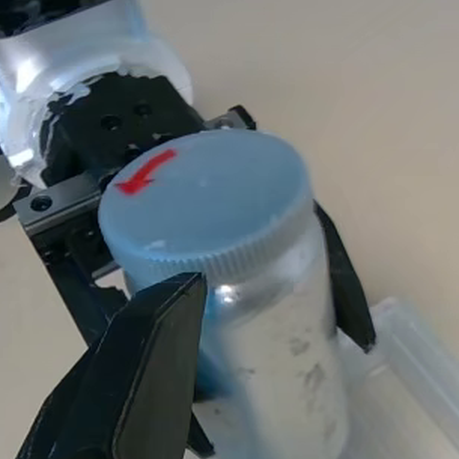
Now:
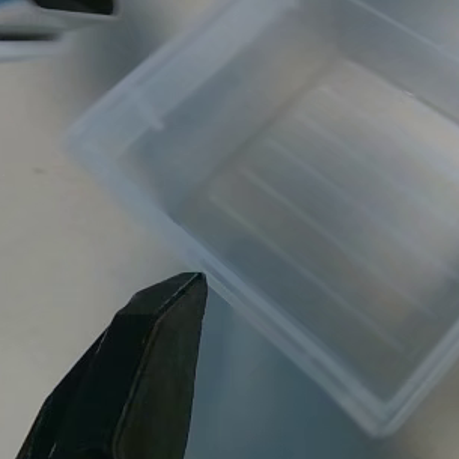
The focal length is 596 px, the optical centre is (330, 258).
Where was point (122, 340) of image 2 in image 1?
on the gripper
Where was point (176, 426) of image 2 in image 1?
on the gripper
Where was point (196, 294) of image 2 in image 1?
on the gripper
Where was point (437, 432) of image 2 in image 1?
out of view
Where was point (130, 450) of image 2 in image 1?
on the gripper
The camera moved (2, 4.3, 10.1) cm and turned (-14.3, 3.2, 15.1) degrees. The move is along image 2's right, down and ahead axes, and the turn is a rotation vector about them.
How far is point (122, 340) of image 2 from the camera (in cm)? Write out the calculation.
Same point in image 1: it moves with the camera, so can't triangulate
Depth ≈ 9.1 cm
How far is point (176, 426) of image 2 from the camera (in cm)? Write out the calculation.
Same point in image 1: it moves with the camera, so can't triangulate
Depth ≈ 9.7 cm
